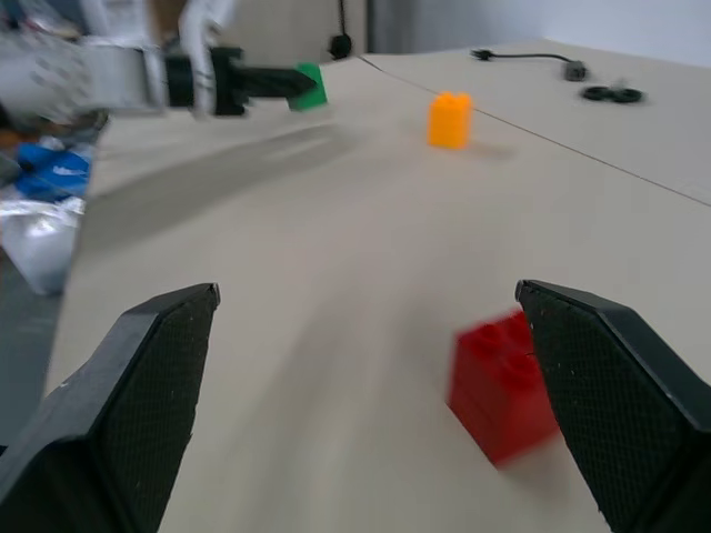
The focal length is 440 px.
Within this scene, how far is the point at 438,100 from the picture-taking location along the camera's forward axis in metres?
0.396

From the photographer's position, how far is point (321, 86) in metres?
0.451

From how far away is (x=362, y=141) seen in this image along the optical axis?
1.398ft

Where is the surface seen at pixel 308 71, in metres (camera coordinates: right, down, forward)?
(-0.042, -0.189, 0.435)

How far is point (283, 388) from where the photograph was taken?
7.28 inches

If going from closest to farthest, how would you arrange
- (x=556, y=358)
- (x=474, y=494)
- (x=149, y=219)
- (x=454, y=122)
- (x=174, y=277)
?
(x=556, y=358) < (x=474, y=494) < (x=174, y=277) < (x=149, y=219) < (x=454, y=122)

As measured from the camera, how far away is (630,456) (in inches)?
2.53

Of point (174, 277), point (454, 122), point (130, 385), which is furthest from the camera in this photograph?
point (454, 122)

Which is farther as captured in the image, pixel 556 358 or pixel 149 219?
pixel 149 219

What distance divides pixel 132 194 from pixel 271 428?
0.860 feet

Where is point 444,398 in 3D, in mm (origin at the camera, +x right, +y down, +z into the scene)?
(38, 55, 177)

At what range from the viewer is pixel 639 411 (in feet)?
0.205

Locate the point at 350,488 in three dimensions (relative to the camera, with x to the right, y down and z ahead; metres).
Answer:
(0.000, 0.078, 0.148)

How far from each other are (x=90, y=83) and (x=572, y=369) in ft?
1.290

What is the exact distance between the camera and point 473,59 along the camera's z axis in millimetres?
734

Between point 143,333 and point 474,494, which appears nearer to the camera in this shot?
point 143,333

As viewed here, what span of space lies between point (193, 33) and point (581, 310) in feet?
1.320

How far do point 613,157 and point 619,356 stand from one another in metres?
0.372

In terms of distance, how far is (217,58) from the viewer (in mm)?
380

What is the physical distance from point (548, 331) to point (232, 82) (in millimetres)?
377

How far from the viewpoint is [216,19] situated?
0.386 metres

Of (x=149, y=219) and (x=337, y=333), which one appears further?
(x=149, y=219)

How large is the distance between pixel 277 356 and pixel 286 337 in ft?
0.043
